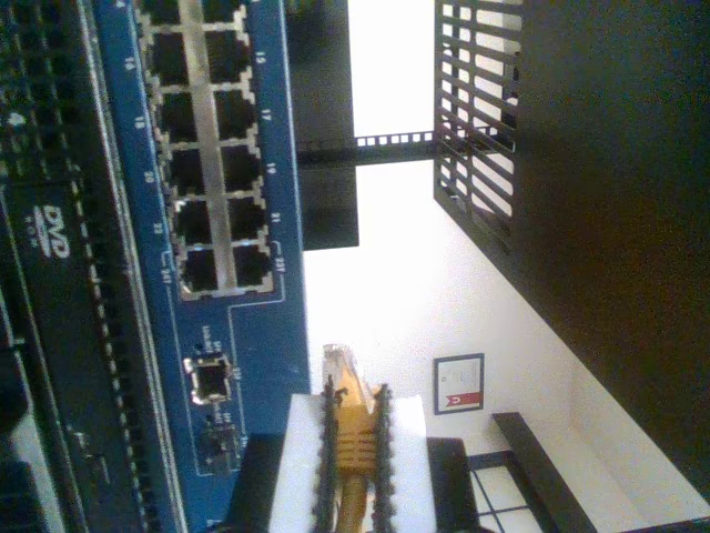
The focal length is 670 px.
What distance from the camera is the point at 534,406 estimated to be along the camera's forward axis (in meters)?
4.54

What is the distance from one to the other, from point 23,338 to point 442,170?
48.7 centimetres

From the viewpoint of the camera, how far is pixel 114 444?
0.626 ft

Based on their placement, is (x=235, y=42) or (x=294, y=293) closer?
(x=235, y=42)

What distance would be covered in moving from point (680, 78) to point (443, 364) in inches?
161.56

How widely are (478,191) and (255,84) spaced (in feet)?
1.19

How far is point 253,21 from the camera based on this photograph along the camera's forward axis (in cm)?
16.5

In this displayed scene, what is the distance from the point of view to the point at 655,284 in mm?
292

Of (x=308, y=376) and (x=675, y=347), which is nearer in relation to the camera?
(x=308, y=376)

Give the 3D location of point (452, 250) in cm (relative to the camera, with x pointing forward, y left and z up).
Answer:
(387.8, -51.1, 7.8)

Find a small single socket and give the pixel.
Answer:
(210, 379)

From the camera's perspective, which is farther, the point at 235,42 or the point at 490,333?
the point at 490,333

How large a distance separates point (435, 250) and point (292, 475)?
148.47 inches

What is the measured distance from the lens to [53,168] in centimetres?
15.9

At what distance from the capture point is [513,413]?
457.0 centimetres

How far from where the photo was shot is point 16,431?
7.03 inches

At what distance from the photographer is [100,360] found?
0.18 meters

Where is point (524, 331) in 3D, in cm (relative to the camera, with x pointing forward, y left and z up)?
(421.2, -100.1, -41.9)

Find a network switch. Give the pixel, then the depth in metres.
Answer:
(250, 355), 0.200 metres

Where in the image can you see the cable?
(352,439)
